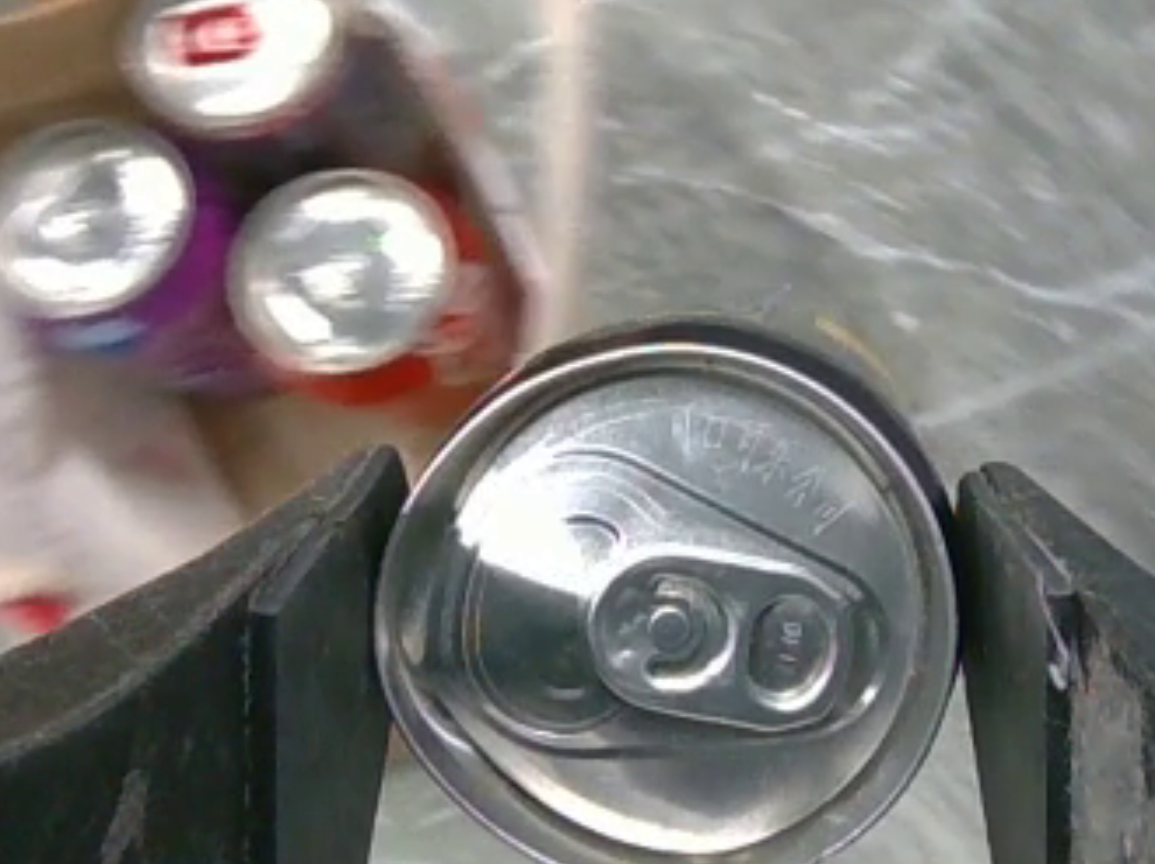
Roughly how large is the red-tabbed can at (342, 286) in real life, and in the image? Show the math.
Real size ≈ 7.2 cm
Opposite edges: (232, 286), (509, 286)
Size in pixels = 509 - 232 = 277 px
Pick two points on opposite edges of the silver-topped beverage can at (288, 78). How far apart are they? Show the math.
Real size ≈ 5.3 cm
Opposite edges: (215, 155), (353, 11)
Size in pixels = sqrt((353 - 215)^2 + (155 - 11)^2) = 199 px
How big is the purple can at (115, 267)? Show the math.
Real size ≈ 6.7 cm
Opposite edges: (87, 119), (134, 363)
Size in pixels = sqrt((134 - 87)^2 + (363 - 119)^2) = 248 px
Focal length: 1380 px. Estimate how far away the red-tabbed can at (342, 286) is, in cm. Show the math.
Depth = focal length * real size / size in pixels = 1380 * 7.2 / 277 = 35.9 cm
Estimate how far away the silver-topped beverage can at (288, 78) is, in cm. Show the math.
Depth = focal length * real size / size in pixels = 1380 * 5.3 / 199 = 36.8 cm
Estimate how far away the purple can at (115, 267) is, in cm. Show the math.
Depth = focal length * real size / size in pixels = 1380 * 6.7 / 248 = 37.3 cm
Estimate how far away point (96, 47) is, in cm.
35.4
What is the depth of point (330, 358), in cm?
35.1
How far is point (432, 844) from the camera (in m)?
0.433
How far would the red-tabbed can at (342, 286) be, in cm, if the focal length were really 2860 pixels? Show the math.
Depth = focal length * real size / size in pixels = 2860 * 7.2 / 277 = 74.3 cm
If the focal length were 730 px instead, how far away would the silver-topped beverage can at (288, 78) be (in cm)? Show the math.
Depth = focal length * real size / size in pixels = 730 * 5.3 / 199 = 19.4 cm
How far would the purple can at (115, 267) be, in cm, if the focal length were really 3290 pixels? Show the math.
Depth = focal length * real size / size in pixels = 3290 * 6.7 / 248 = 88.9 cm
